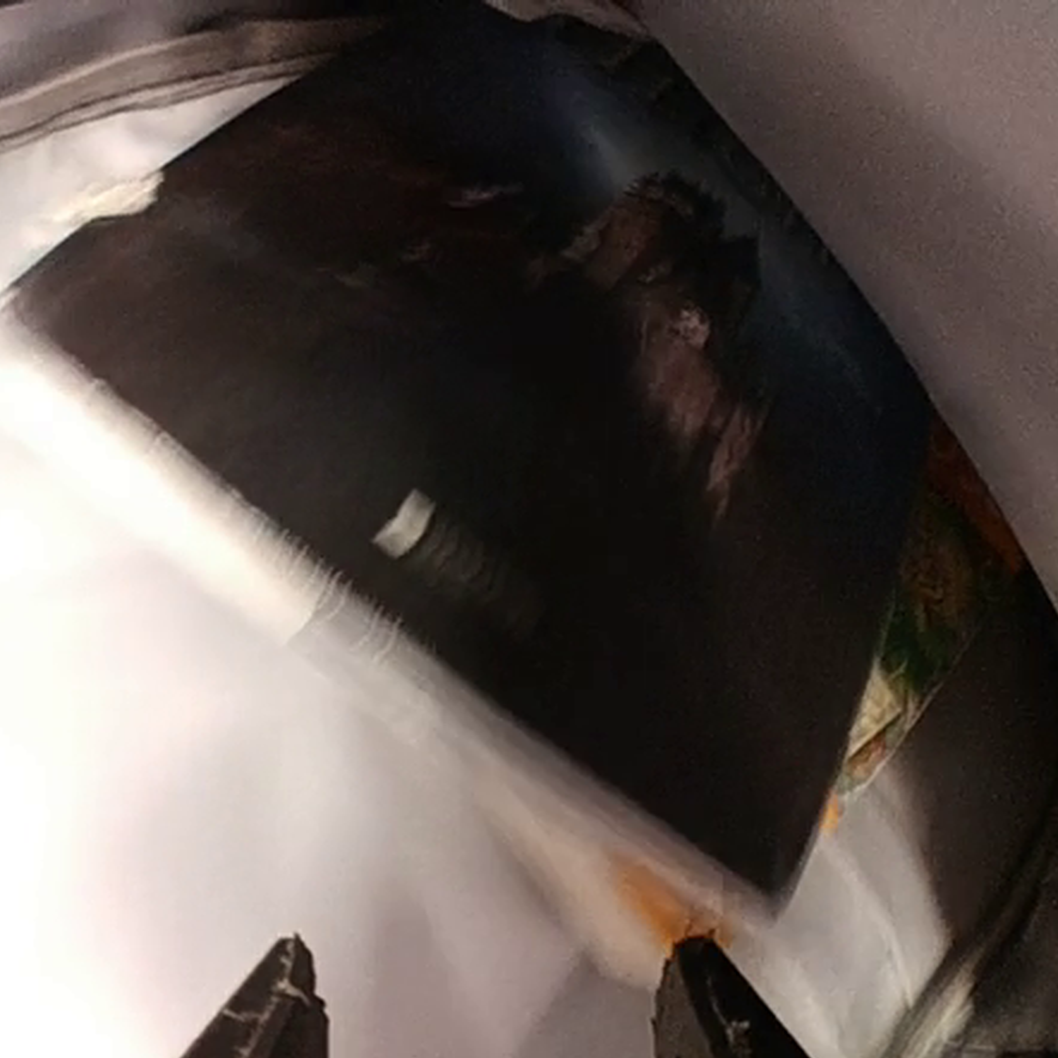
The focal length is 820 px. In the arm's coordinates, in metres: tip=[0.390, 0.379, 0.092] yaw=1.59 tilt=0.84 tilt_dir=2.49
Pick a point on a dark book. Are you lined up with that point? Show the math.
Dark book: at (460, 190)
Spot straight below the gripper: (328, 912)
Gap right in the picture ≈ 0.000 m
Gap up in the picture ≈ 0.117 m
Picture right, in the arm's axes = (cos(yaw), sin(yaw)) = (cos(1.59), sin(1.59)) = (-0.019, 1.000)
Picture up, in the arm's axes = (-sin(yaw), cos(yaw)) = (-1.000, -0.019)
Move = gap right · picture right + gap up · picture up = 0.000 · (-0.019, 1.000) + 0.117 · (-1.000, -0.019) = (-0.117, -0.002) m
Target = tip + move = (0.390, 0.379) + (-0.117, -0.002) = (0.273, 0.377) m
Length of the move = √((-0.117)² + (-0.002)²) = 0.117 m
Lined up (within 0.02 m)? 0.117 ≥ 0.02, so no
